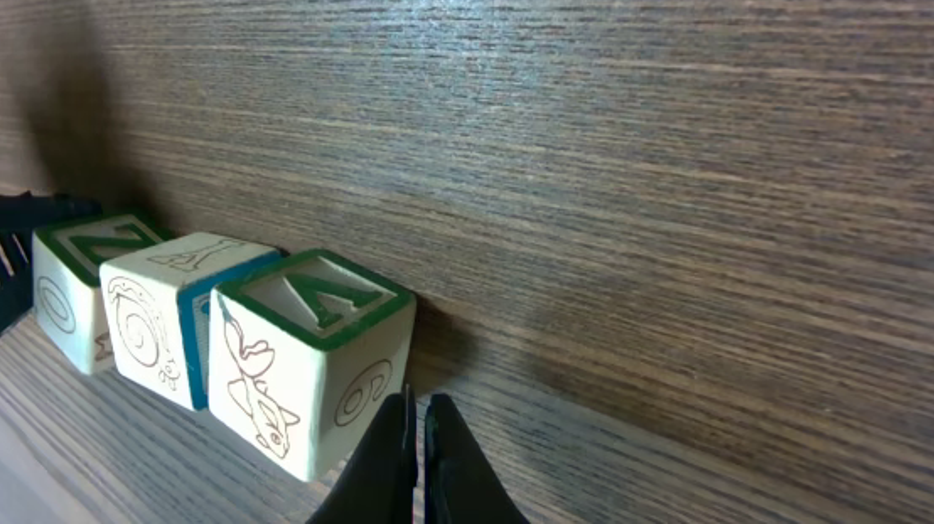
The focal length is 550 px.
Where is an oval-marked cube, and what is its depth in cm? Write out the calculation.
Location: (314, 319)
Endpoints: (236, 430), (362, 268)
Span in the image = √((362 - 236)² + (430 - 268)²) = 205 px
True span ≈ 4.0 cm
Distance = focal length · true span / span in the image = 550 · 4.0 / 205 = 10.7 cm
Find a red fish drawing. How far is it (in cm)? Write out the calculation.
Location: (253, 356)
Endpoints: (228, 312), (282, 455)
Span in the image = √((282 - 228)² + (455 - 312)²) = 153 px
True span ≈ 2.8 cm
Distance = focal length · true span / span in the image = 550 · 2.8 / 153 = 10.1 cm
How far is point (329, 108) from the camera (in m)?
0.12
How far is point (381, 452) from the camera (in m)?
0.07
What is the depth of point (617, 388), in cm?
9.5
